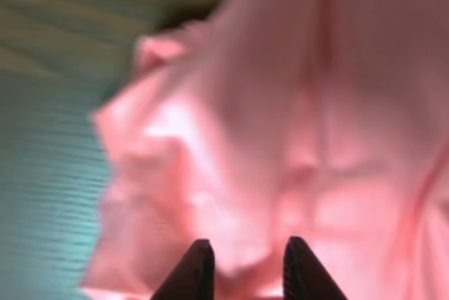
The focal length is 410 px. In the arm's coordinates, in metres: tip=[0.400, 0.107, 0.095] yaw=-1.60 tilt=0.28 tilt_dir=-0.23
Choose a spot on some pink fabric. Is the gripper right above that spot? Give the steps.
Pink fabric: pixel (362, 32)
Going straight down, the gripper lands at: (237, 156)
Error right in the picture ~ 0.044 m
Error up in the picture ~ 0.058 m
Picture right, in the arm's axes = (cos(yaw), sin(yaw)) = (cos(-1.60), sin(-1.60)) = (-0.029, -1.000)
Picture up, in the arm's axes = (-sin(yaw), cos(yaw)) = (1.000, -0.029)
Move = error right * picture right + error up * picture up = 0.044 * (-0.029, -1.000) + 0.058 * (1.000, -0.029) = (0.057, -0.046) m
Goal = tip + move = (0.400, 0.107) + (0.057, -0.046) = (0.457, 0.061) m
Distance to move = sqrt(0.057**2 + (-0.046)**2) = 0.073 m
Lined up (within 0.02 m)? 0.073 >= 0.02, so no
